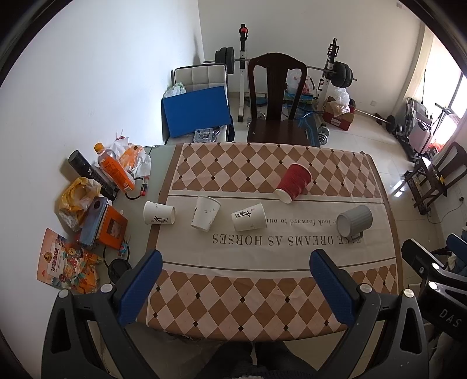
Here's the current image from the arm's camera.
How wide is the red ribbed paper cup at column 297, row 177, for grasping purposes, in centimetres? 7.6
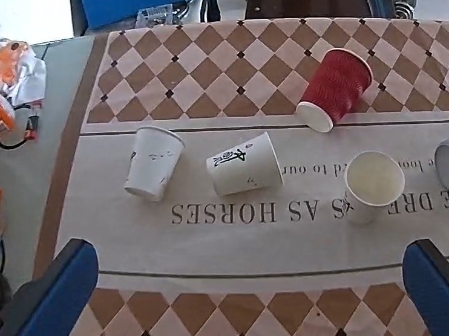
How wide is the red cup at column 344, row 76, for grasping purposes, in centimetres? 7.7
